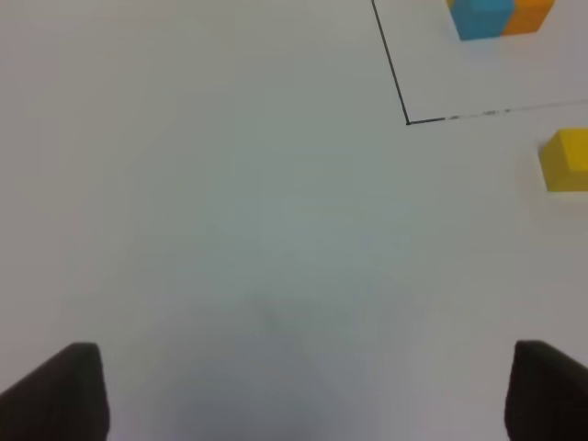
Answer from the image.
- Along the approach direction, how far must the gripper still advance to reach the yellow cube at <564, 155>?
- 33.8 cm
- In which lateral direction, left or right, does the yellow cube at <564, 155> sit relative to the gripper?
- right
